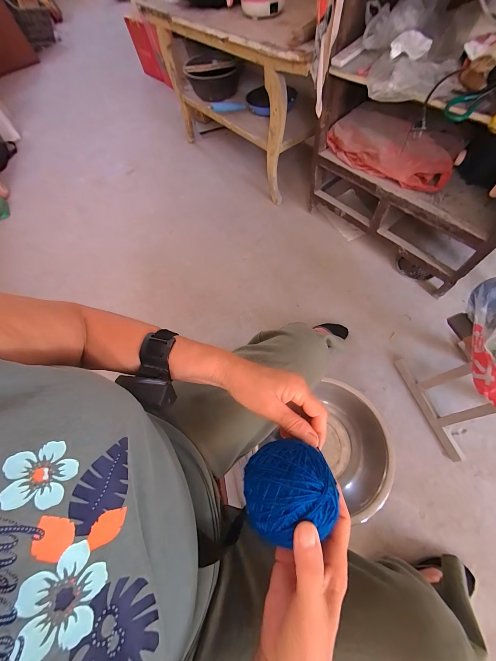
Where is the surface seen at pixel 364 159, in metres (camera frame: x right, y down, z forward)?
(0.381, -0.558, 0.791)

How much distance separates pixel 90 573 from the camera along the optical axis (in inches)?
5.94

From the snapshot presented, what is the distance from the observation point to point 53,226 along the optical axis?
1.397 meters

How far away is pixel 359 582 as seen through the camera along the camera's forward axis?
0.278m

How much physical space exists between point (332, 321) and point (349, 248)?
0.369 m

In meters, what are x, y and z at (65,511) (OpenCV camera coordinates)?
(-0.116, 0.115, 0.154)

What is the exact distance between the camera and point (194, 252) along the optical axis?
1.106 metres

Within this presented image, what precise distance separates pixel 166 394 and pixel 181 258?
94.5 centimetres

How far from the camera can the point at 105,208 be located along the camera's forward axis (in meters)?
1.375

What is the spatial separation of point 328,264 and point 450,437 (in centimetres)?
68.4

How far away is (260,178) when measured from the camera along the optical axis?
120.0 cm

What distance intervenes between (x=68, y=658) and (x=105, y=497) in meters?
0.071

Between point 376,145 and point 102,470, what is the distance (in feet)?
3.468

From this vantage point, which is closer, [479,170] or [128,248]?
[479,170]

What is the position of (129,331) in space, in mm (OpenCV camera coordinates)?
(-145, 2, 298)

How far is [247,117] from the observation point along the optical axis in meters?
1.096

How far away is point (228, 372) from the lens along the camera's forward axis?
0.892 feet

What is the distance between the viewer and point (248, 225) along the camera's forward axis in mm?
1146

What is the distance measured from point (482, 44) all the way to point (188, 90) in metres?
1.314

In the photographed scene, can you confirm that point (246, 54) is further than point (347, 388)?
Yes

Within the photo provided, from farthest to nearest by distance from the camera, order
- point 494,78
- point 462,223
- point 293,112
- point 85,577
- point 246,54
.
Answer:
point 293,112 → point 246,54 → point 462,223 → point 494,78 → point 85,577

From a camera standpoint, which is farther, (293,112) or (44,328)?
(293,112)

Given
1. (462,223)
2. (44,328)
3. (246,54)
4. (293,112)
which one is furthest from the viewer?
(293,112)
